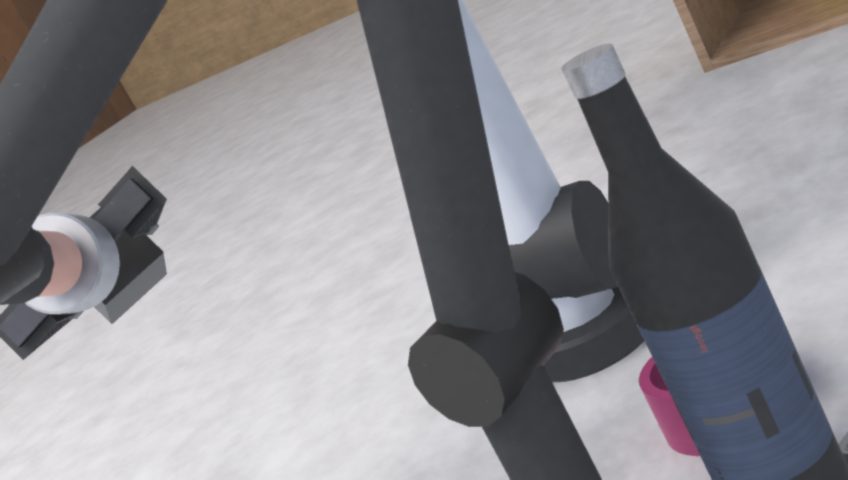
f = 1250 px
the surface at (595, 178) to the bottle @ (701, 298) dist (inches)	32.2
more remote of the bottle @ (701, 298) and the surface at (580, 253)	surface at (580, 253)
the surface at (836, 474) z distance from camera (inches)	28.2
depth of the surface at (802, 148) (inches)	49.4
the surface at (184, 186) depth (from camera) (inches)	110.6
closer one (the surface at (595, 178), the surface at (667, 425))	surface at (667, 425)
